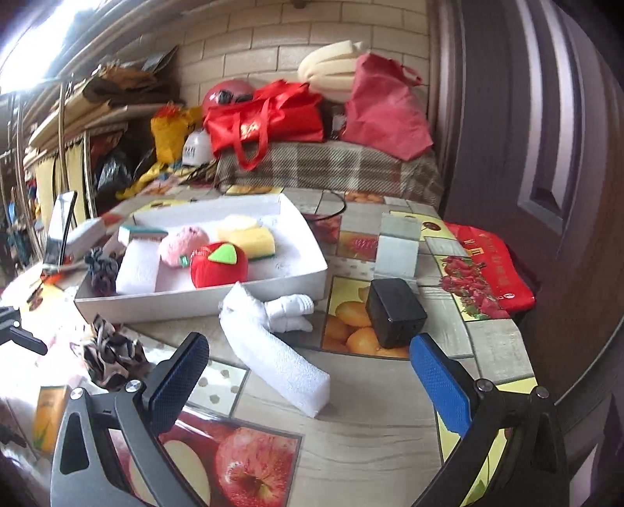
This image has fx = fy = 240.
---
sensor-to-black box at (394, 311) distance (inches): 8.0
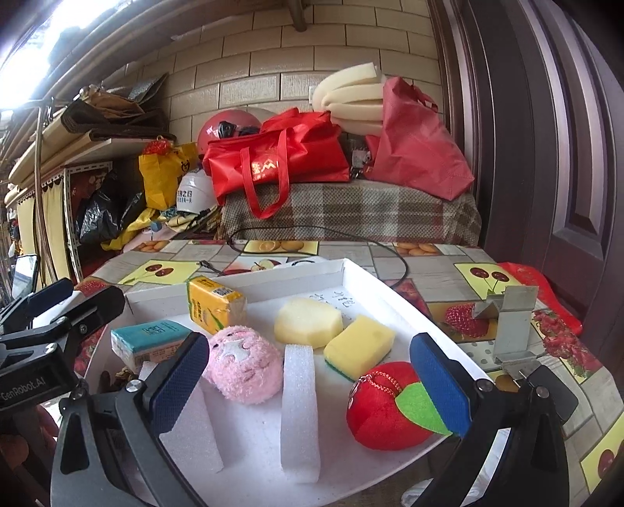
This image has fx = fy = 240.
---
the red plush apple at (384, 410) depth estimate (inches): 4.6
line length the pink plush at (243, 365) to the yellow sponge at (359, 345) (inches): 3.7
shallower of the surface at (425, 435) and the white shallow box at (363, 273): surface at (425, 435)
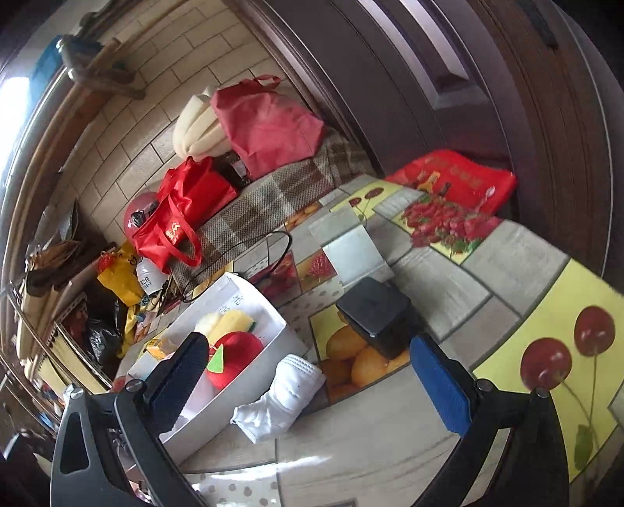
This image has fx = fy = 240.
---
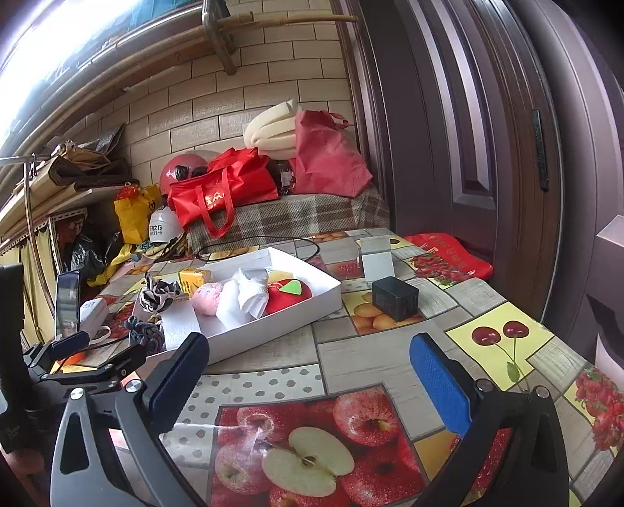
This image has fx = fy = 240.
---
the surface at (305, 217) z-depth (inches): 32.0
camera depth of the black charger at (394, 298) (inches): 11.7
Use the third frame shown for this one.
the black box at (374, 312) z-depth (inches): 6.9
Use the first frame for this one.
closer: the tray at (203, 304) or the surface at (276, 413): surface at (276, 413)
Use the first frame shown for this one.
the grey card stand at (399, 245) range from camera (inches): 11.9
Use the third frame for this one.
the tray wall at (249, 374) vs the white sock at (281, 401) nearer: white sock
